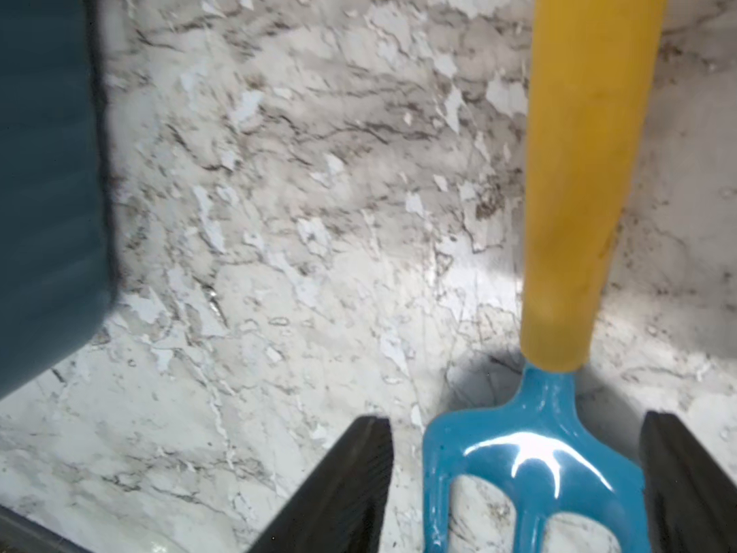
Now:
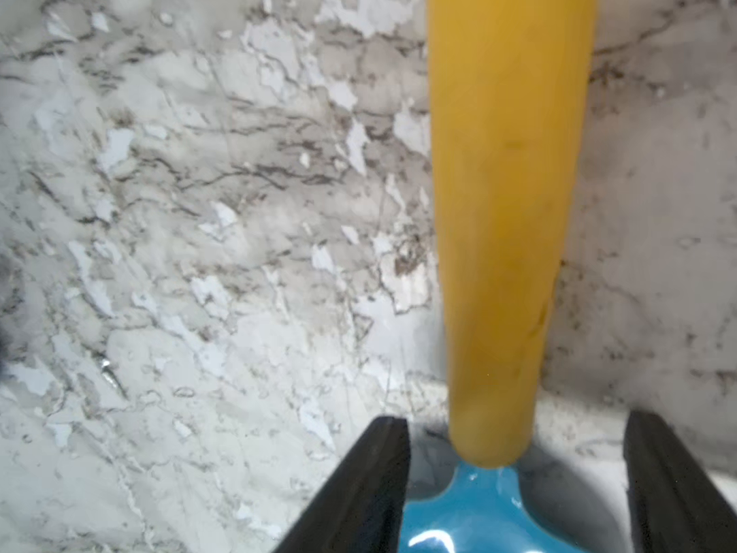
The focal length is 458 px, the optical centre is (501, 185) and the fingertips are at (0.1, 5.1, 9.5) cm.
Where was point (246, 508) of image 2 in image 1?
[322, 429]
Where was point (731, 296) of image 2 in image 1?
out of view
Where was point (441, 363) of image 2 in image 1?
[510, 297]
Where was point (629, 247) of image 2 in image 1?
[679, 197]
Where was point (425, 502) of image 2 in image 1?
[492, 410]
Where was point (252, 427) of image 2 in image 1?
[336, 353]
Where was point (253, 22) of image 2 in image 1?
[376, 4]
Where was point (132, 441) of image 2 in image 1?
[226, 366]
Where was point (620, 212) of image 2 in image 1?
[673, 167]
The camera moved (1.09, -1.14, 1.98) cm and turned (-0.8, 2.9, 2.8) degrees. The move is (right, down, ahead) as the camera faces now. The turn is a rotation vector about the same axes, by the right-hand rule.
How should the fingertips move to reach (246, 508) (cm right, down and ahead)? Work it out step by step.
Same point in image 1: (322, 429)
Lens distortion: small
With the camera's turn undone = (322, 429) rotated by (0.8, -2.9, -2.8) degrees = (308, 435)
Parallax in y = 435 − 508 = -73 px
Pixels from centre = 435 − 185 = 250 px
Depth = (focal length × move down − pixels from centre × move ahead) / parallax = (458 × (-1.14) − 250 × 1.98) / (-73) = (-522.12 − 495) / (-73) = -1017.12 / (-73) = 13.9 cm
Right of the camera ≈ -7.7 cm
Down from the camera ≈ 9.1 cm
Offset = (right, down, depth) − fingertips = (-7.7, 9.1, 13.9) − (0.1, 5.1, 9.5) = (-7.8, 4.0, 4.4) cm
Between the fingers? no
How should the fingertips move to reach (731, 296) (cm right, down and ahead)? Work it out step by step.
Same point in image 1: out of view, so can't triangulate
Depth by eye ≈ 8.2 cm
Right of the camera ≈ 4.1 cm
Down from the camera ≈ 1.8 cm
Offset = (right, down, depth) − fingertips = (4.1, 1.8, 8.2) − (0.1, 5.1, 9.5) = (4.0, -3.3, -1.3) cm
Between the fingers? no
